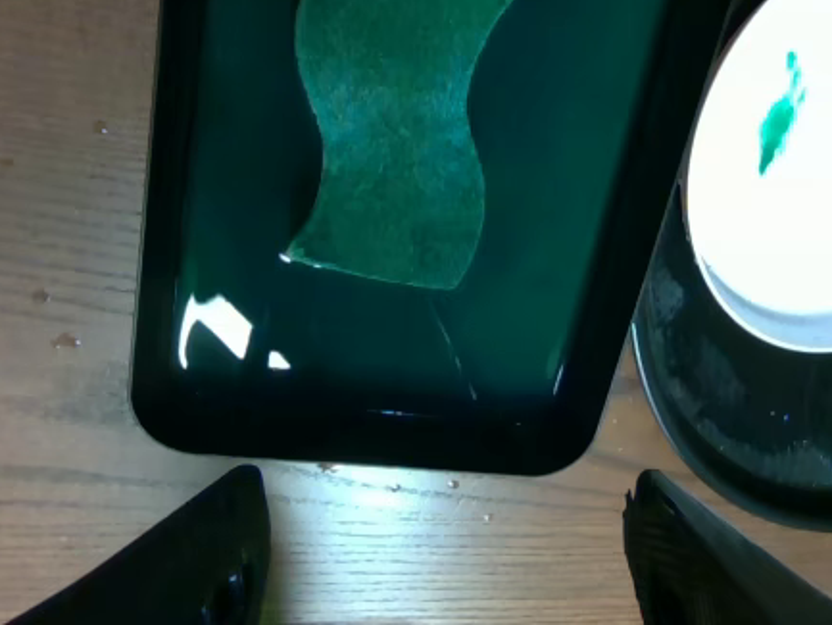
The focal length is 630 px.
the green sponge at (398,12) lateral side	Left.
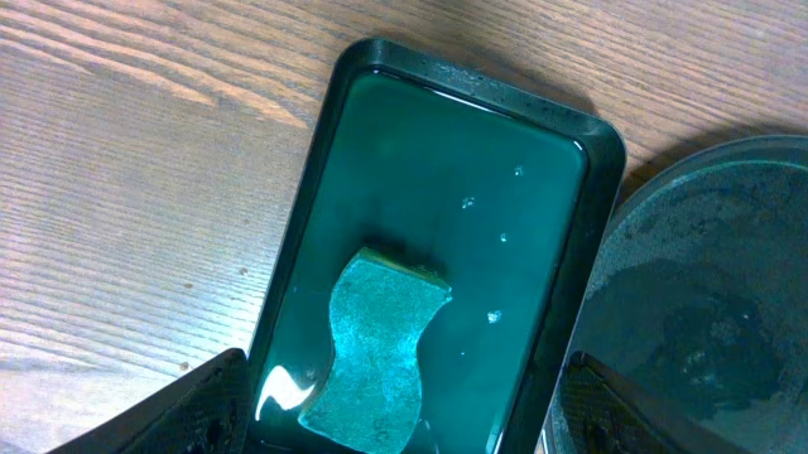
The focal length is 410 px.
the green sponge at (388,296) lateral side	Left.
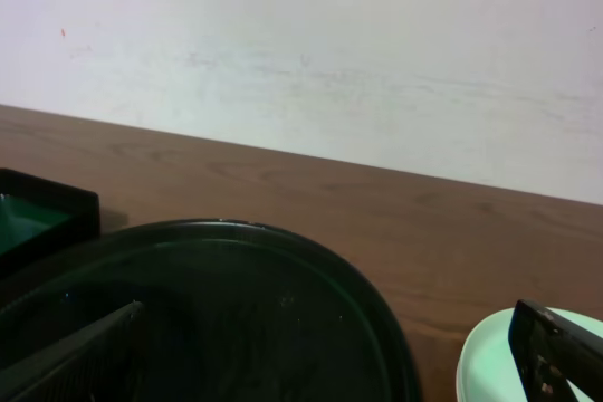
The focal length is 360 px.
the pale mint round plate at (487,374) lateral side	Right.
